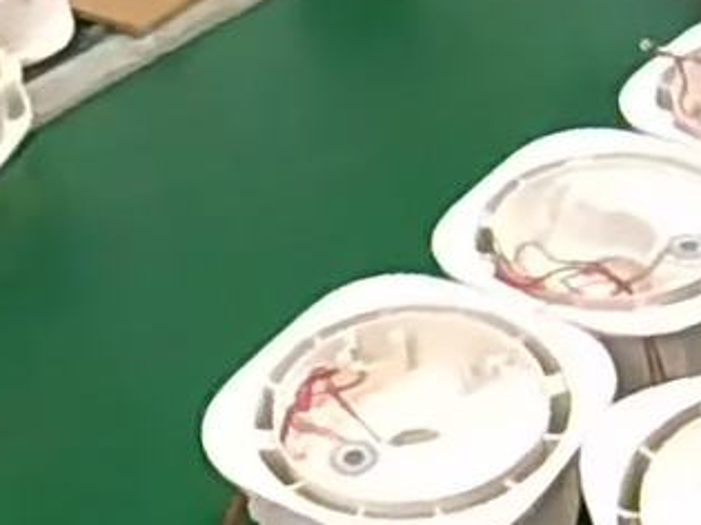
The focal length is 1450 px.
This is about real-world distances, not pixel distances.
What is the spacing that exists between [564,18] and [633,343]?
1.47 m

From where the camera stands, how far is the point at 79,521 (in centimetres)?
109.4

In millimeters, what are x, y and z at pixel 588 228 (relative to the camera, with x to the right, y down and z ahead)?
(109, -16, 660)

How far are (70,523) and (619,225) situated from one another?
0.59 m

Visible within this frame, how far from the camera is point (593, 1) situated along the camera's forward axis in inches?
77.08

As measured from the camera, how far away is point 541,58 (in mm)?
2039

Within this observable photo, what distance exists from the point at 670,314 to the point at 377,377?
0.407 ft

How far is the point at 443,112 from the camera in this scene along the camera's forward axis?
214.8 cm

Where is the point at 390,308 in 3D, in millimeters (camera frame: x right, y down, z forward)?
(17, 19, 608)

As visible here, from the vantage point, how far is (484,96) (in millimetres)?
2109

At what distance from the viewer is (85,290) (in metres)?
1.11

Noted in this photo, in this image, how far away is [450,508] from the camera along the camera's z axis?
1.705ft

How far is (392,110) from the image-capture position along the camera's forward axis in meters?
2.18

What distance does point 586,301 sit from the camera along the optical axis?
0.59 m

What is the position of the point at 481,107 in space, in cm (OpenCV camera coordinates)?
(19.3, -22.6, 211.9)

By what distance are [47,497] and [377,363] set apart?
557mm
